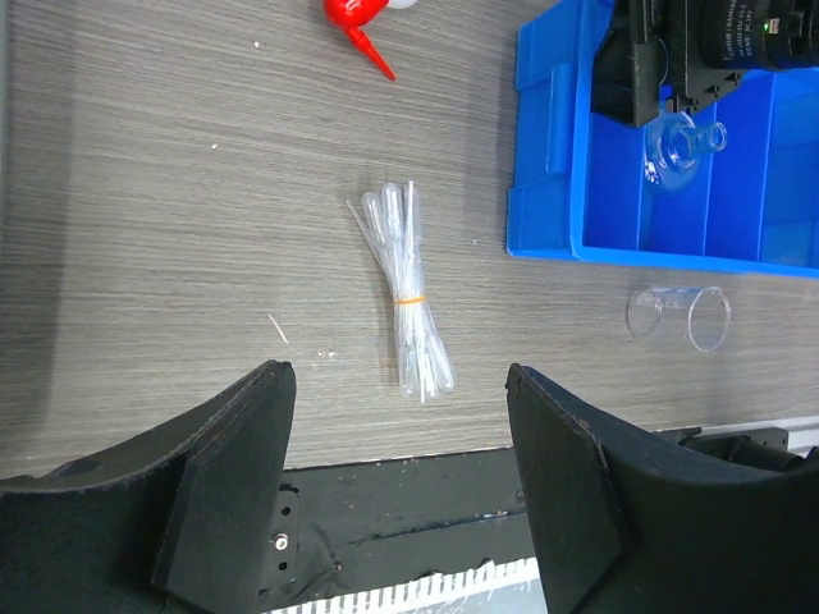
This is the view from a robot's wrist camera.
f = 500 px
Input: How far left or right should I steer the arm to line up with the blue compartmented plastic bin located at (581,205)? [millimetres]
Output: right 122
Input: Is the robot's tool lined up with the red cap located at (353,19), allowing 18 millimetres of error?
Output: no
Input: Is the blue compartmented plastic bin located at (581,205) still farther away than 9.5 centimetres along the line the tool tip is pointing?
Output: yes
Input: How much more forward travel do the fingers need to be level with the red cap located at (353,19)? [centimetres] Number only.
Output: 25.9
